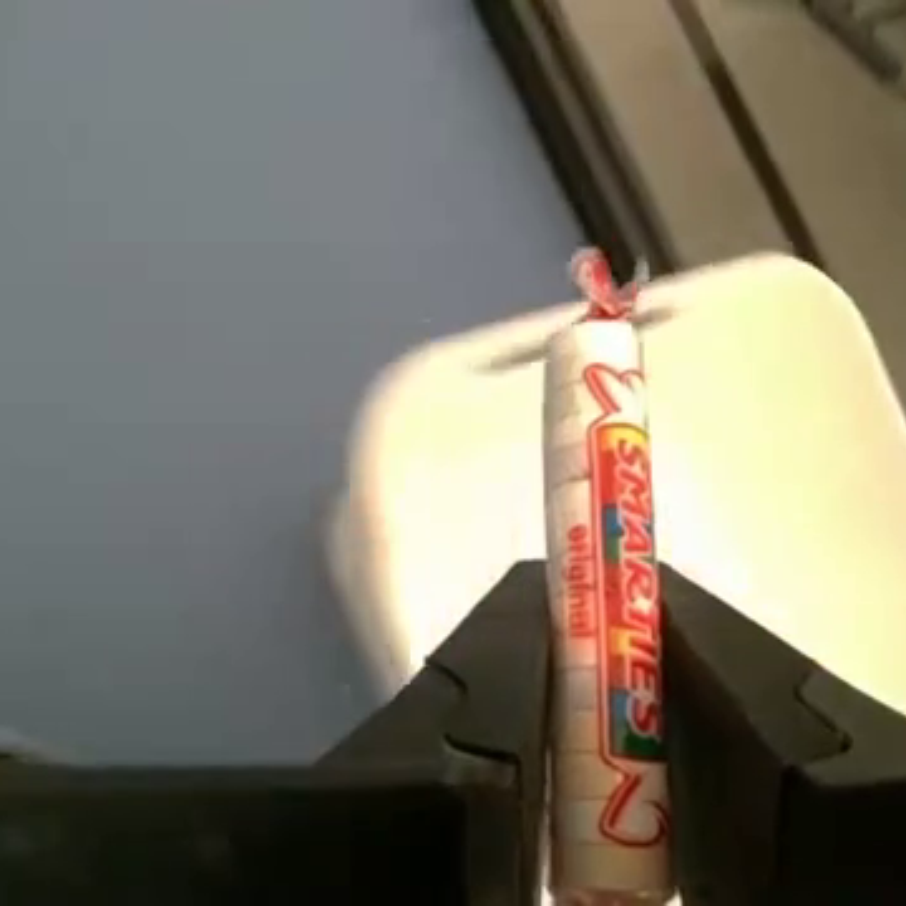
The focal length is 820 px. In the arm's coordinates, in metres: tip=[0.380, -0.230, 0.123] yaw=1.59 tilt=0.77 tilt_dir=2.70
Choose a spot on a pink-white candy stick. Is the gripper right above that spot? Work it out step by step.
Pink-white candy stick: pixel (605, 481)
Going straight down, the gripper lands at: (370, 660)
Gap right in the picture: about -0.010 m (measured in the arm's xy plane; from this camera angle, the point appears right of the landing spot)
Gap up in the picture: about 0.009 m
Picture right, in the arm's axes = (cos(yaw), sin(yaw)) = (cos(1.59), sin(1.59)) = (-0.019, 1.000)
Picture up, in the arm's axes = (-sin(yaw), cos(yaw)) = (-1.000, -0.019)
Move = gap right * picture right + gap up * picture up = -0.010 * (-0.019, 1.000) + 0.009 * (-1.000, -0.019) = (-0.009, -0.010) m
Target = tip + move = (0.380, -0.230) + (-0.009, -0.010) = (0.371, -0.240) m
Distance to move = sqrt((-0.009)^2 + (-0.010)^2) = 0.013 m
Lined up (within 0.02 m)? 0.013 < 0.02, so yes
